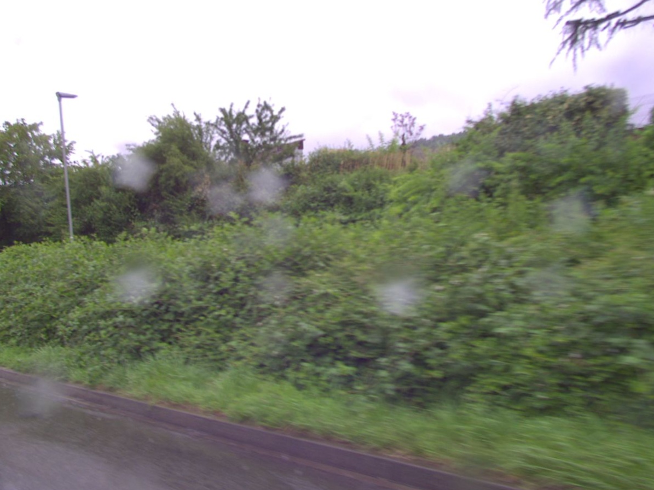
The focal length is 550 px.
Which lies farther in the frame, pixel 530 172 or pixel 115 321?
pixel 530 172

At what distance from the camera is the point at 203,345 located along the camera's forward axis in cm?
698

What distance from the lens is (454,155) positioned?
14.7 m

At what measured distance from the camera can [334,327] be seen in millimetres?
5940

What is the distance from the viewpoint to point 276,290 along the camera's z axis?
7180mm

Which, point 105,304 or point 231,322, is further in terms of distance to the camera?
point 105,304

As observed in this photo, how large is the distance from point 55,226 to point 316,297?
1911 centimetres

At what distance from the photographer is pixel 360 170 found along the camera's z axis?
56.7 ft

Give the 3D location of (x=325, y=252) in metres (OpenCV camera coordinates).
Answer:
(-0.02, 0.11, 7.83)

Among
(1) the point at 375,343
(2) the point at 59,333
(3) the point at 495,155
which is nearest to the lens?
(1) the point at 375,343

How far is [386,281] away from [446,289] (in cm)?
147

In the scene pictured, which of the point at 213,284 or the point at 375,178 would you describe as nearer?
the point at 213,284

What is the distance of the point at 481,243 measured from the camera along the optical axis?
6.41m

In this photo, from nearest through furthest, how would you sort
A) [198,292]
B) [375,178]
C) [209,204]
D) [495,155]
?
[198,292]
[495,155]
[375,178]
[209,204]

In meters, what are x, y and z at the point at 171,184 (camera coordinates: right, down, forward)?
(-5.10, -1.92, 17.53)

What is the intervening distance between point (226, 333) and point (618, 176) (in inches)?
313

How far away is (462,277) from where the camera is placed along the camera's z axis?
20.3 ft

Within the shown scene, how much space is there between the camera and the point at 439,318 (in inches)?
198

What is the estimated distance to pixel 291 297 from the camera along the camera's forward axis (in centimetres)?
699

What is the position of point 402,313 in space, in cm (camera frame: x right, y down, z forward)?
(76, 68, 565)

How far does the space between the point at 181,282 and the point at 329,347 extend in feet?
10.3

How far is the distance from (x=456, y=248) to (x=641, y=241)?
1912 millimetres

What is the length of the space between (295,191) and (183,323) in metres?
10.6
